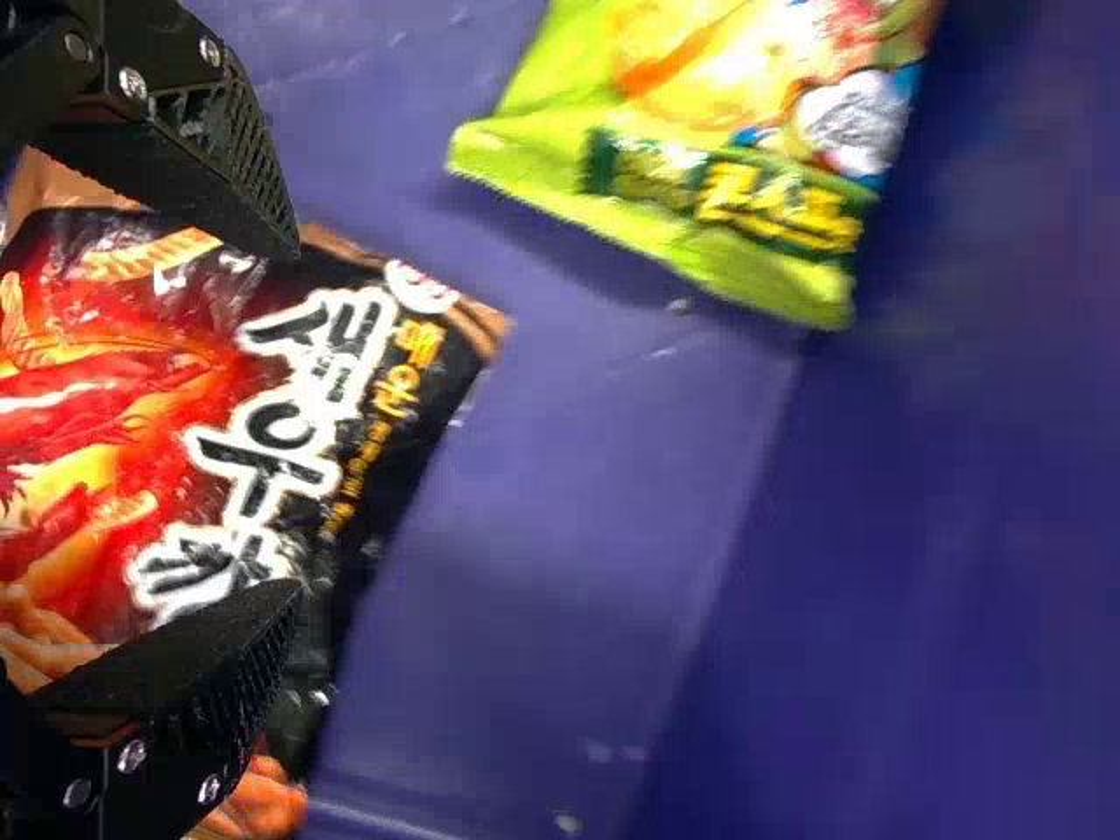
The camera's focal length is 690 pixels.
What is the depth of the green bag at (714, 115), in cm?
26.7
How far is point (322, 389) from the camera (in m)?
0.242
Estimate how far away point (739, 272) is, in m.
0.272
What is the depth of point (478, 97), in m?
0.281
